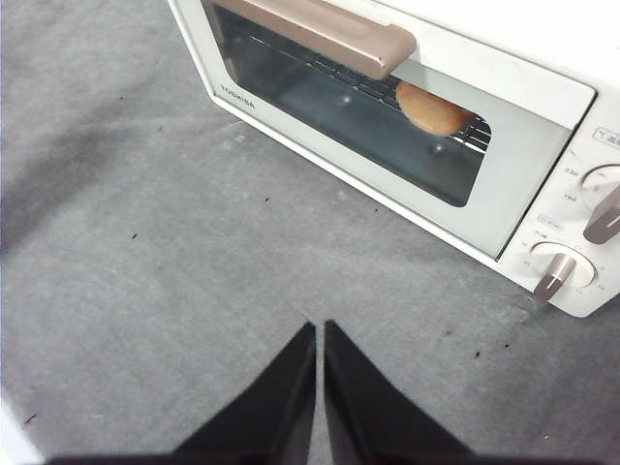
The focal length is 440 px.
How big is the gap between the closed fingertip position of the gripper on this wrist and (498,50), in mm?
142

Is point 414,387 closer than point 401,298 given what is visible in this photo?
Yes

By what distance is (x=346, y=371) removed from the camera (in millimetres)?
91

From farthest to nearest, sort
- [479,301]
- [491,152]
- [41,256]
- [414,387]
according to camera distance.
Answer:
[41,256] → [479,301] → [414,387] → [491,152]

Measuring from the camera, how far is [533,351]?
12.31 inches

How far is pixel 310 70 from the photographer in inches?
17.04

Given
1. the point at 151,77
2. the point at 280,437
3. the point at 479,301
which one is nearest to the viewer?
the point at 280,437

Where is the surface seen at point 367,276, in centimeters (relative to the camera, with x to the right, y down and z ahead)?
(4.0, 3.7, 35.3)

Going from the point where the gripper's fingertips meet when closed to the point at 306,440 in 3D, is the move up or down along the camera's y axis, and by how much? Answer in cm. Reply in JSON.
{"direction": "down", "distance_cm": 2.0}

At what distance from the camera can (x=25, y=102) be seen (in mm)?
492

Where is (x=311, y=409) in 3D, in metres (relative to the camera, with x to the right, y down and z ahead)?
(-0.002, 0.044, 0.107)

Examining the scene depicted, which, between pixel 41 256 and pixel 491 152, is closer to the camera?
pixel 491 152

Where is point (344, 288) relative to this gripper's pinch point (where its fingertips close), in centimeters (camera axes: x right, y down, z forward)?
(2.0, 1.6, 22.7)

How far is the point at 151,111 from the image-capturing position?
1.525 ft

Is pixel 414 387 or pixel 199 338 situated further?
pixel 199 338

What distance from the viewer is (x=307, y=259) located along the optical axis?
366mm

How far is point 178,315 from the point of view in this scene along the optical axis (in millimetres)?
353

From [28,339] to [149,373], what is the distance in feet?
0.367

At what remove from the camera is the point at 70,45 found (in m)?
0.532

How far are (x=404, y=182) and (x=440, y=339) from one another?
119 mm

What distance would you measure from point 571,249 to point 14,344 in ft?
1.348

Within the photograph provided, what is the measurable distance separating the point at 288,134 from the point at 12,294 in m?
0.275

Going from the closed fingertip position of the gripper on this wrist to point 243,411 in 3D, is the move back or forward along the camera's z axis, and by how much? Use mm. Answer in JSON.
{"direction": "back", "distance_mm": 46}

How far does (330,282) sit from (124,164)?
24.3 centimetres

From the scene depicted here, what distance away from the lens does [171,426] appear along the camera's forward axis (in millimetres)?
313

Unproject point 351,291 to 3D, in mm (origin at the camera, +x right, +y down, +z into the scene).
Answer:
(27, 48, 348)

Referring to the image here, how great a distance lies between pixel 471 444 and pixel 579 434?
7.0 cm
